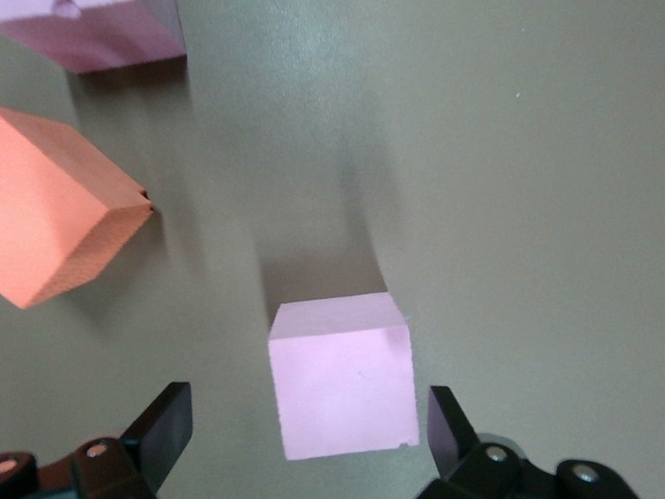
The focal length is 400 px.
nearer the camera? the orange block seen at column 57, row 218 or the surface at column 434, row 226
Options: the surface at column 434, row 226 | the orange block seen at column 57, row 218
the orange block seen at column 57, row 218

Find the distance between the loose pink block seen at column 343, row 374 and the camera.
Options: 11.8 cm | 7.7 cm | 17.9 cm | 27.4 cm
17.9 cm

Can you tell how far the surface at column 161, row 292 is from the camera?
Options: 23.0 cm | 32.6 cm
23.0 cm

